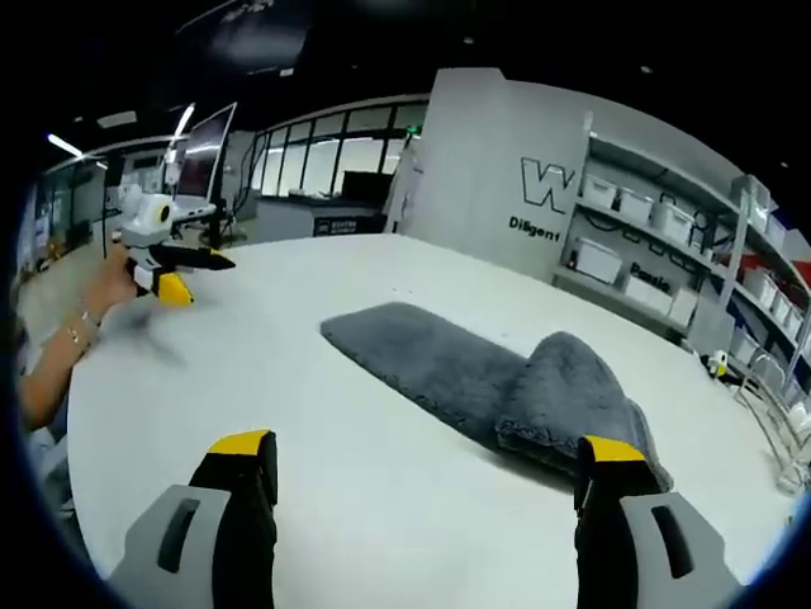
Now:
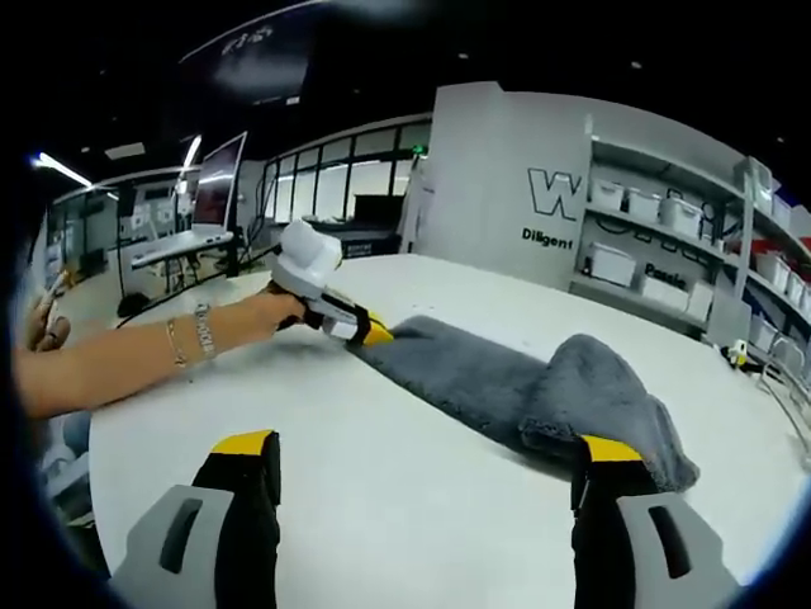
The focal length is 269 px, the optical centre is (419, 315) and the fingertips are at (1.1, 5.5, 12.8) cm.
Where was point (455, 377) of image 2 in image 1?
[433, 369]
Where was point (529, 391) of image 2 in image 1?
[506, 389]
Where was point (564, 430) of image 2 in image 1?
[542, 434]
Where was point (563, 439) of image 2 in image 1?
[540, 443]
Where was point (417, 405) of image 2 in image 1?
[393, 397]
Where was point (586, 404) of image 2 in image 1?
[564, 406]
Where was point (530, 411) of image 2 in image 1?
[507, 411]
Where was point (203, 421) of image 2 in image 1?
[182, 406]
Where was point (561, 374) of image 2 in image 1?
[541, 374]
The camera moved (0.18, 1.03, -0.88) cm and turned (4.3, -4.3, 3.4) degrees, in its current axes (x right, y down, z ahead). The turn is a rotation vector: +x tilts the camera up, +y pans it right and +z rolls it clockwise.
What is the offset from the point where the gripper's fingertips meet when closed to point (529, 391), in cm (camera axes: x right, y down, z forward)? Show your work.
Match in image 1: (506, 389)
Lens distortion: too large to triangulate
Depth ≈ 28.3 cm
Right of the camera ≈ 12.6 cm
Down from the camera ≈ 8.7 cm
From the fingertips = (right, down, depth) - fingertips = (12.6, 8.7, 28.3) - (1.1, 5.5, 12.8) = (11.5, 3.2, 15.5) cm
If I closed now, would that point be between the fingertips? no
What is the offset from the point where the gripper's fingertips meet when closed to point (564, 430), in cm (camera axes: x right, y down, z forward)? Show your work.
Match in image 1: (542, 434)
Lens distortion: too large to triangulate
Depth ≈ 18.1 cm
Right of the camera ≈ 11.8 cm
Down from the camera ≈ 9.3 cm
From the fingertips = (right, down, depth) - fingertips = (11.8, 9.3, 18.1) - (1.1, 5.5, 12.8) = (10.7, 3.8, 5.3) cm
If I closed now, would that point be between the fingertips? no
